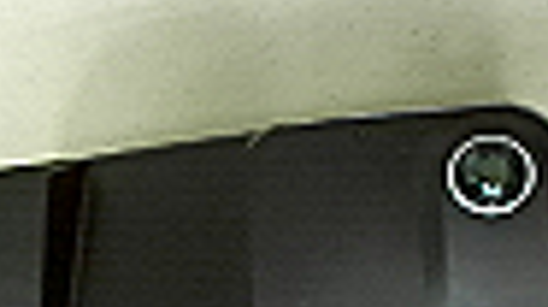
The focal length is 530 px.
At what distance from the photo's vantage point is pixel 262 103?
2.386ft

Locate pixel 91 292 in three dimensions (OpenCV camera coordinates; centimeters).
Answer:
(-16.4, 12.5, 47.3)

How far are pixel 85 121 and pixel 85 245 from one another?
0.36 meters

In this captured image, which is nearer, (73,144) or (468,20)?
(468,20)

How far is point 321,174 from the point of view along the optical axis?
1.286 feet

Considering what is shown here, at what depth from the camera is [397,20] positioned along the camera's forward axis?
68.9 cm

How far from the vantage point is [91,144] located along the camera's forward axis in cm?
79.7

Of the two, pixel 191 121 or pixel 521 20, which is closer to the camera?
pixel 521 20

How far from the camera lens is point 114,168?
1.680 feet

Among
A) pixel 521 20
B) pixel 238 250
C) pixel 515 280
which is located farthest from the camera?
pixel 521 20

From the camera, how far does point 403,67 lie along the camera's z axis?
67.6 centimetres

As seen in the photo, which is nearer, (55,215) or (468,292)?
(468,292)

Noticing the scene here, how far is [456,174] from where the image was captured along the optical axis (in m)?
0.36

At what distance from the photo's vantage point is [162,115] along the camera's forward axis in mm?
770

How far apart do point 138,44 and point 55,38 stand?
147 mm

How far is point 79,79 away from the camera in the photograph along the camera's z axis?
2.689 feet

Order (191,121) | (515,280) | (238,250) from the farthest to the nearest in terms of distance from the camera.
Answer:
(191,121) > (238,250) > (515,280)

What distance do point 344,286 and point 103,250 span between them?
0.775 feet

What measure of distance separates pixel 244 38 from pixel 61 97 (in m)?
0.30

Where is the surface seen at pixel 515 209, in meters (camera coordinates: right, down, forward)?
(0.159, 0.037, 0.347)

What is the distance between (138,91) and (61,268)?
36.9 cm

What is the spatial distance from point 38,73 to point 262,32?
0.37 metres

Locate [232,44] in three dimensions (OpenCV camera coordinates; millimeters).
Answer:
(-57, -152, 753)
